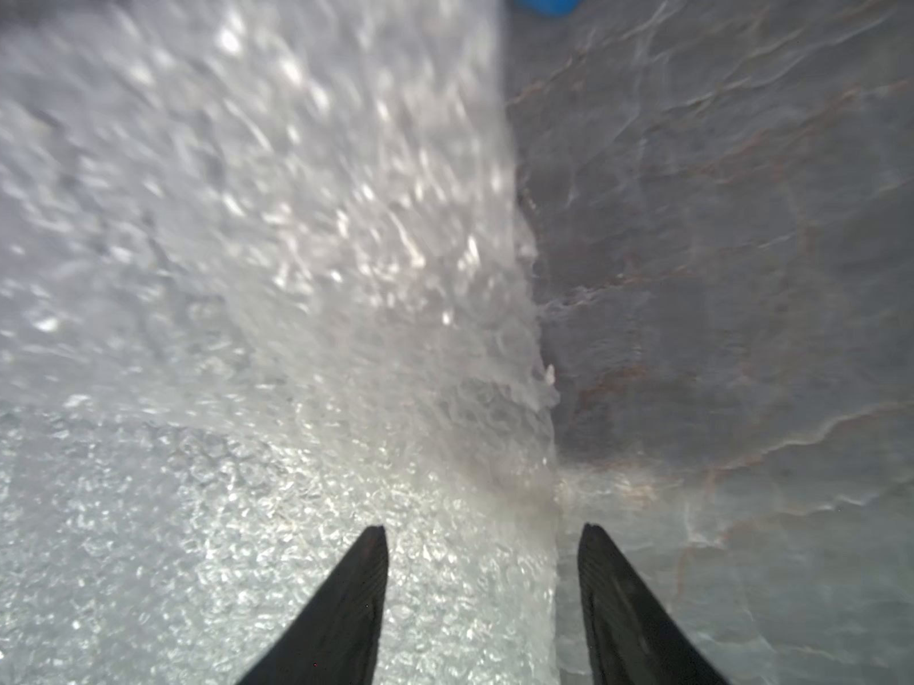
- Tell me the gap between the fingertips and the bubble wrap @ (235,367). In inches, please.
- Around 4.3 in to the bubble wrap @ (235,367).
